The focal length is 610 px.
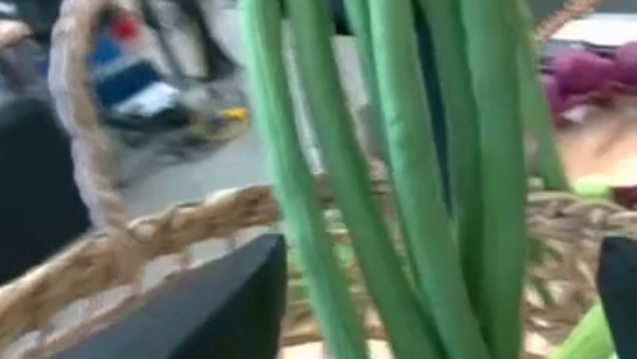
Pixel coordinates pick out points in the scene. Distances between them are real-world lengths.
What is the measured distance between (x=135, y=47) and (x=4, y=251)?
5.325 ft

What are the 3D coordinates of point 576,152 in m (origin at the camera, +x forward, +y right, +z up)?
(0.578, 0.258, 0.027)

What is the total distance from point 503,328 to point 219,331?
6.3cm

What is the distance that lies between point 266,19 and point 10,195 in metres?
2.662

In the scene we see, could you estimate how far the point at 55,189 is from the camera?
2620mm

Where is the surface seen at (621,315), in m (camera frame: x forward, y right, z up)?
(0.093, 0.049, -0.022)

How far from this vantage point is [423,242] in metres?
0.112

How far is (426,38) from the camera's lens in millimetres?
121

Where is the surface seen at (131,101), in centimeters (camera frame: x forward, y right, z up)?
(355.1, -104.3, 44.3)

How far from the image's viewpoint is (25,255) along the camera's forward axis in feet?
8.553

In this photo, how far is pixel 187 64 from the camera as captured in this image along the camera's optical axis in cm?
376.9

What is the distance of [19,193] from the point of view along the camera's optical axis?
8.322ft

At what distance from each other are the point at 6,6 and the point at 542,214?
321.8cm

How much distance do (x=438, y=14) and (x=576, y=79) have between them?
531 millimetres

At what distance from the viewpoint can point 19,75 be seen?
115.85 inches

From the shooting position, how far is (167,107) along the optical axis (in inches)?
134.89

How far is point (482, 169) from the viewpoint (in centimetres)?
11.6
